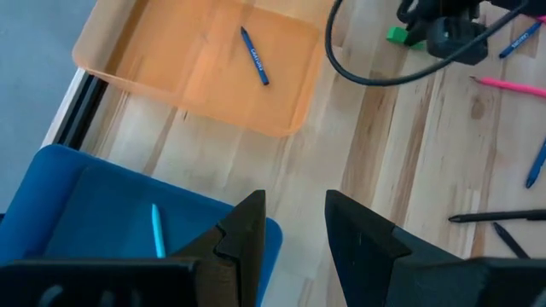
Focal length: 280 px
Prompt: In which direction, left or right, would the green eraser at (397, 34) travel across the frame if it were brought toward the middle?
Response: Left

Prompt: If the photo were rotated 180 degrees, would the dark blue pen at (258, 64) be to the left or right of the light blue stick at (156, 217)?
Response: Left

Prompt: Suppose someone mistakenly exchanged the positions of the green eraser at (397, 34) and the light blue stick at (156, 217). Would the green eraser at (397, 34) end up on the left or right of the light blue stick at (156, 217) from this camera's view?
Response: Left

